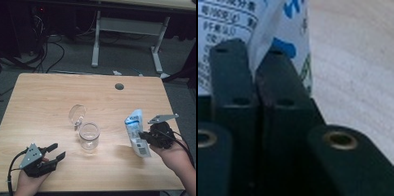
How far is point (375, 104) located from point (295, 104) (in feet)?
0.501

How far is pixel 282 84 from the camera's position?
9.2cm

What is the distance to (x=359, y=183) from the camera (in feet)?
0.217

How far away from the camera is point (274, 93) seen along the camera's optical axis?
87 millimetres

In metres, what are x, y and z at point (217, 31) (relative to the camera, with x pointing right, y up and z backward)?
(-0.024, 0.020, -0.122)

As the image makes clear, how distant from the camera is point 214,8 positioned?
116 mm

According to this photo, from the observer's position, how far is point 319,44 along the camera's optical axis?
23.6 cm

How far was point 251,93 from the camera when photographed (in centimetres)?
8.6

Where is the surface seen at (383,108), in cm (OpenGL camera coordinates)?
(4.4, -0.5, -23.1)

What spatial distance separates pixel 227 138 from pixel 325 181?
0.018 meters

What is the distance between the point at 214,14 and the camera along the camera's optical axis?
0.118m

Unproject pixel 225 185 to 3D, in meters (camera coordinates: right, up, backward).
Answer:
(-0.011, -0.013, -0.062)

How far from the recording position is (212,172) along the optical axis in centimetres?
6.4

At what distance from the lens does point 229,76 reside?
0.300 ft
